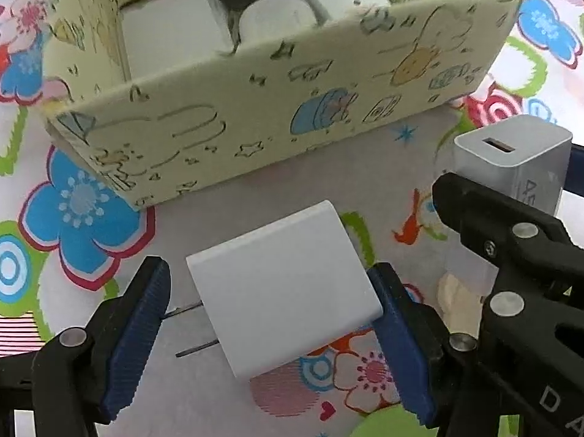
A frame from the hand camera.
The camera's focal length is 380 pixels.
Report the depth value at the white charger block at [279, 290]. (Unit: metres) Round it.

0.10 m

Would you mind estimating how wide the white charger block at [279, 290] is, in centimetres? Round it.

4 cm

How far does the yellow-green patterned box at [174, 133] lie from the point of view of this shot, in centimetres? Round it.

13 cm

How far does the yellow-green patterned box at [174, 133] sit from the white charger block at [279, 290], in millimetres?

64 mm

